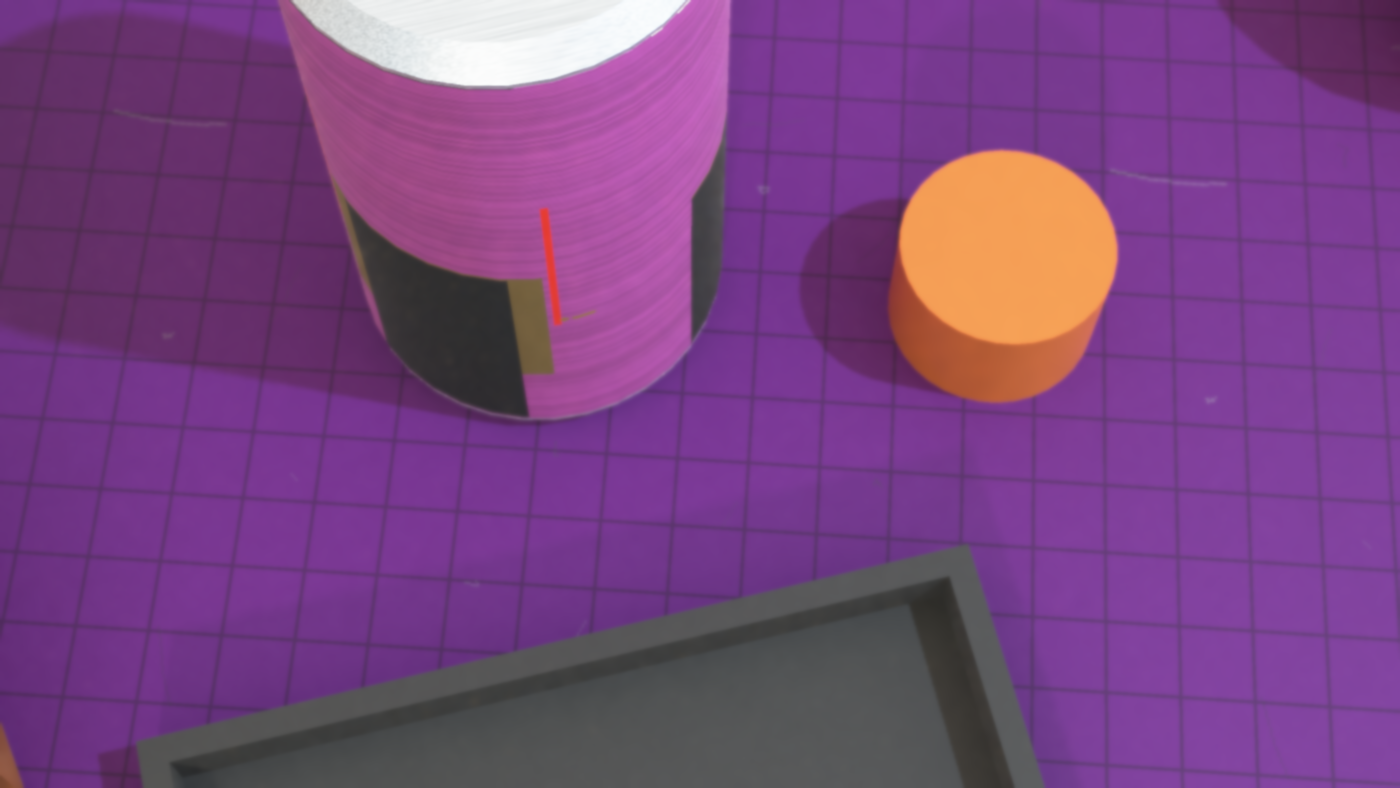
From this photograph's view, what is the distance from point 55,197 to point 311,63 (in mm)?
127

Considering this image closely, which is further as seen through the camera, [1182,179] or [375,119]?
[1182,179]

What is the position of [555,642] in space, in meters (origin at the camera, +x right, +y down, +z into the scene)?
(-0.024, 0.041, 0.376)

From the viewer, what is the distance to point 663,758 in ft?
1.244

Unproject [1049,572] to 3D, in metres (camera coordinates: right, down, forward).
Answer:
(0.061, 0.031, 0.396)

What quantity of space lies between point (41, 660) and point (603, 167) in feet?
0.465

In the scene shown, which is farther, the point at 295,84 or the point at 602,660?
the point at 295,84

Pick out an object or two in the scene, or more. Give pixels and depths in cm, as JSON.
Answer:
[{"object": "cylinder", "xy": [1000, 275], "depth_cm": 39.1}]

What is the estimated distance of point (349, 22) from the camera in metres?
0.299

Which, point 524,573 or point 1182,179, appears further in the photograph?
point 1182,179

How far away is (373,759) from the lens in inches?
14.92

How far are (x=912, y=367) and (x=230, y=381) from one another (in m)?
0.124

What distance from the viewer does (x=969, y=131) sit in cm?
43.1

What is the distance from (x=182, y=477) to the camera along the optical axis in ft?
1.319

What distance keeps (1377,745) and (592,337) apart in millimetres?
150

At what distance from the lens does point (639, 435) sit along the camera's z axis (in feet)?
1.331

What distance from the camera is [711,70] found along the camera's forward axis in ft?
1.087

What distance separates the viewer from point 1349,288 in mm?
418
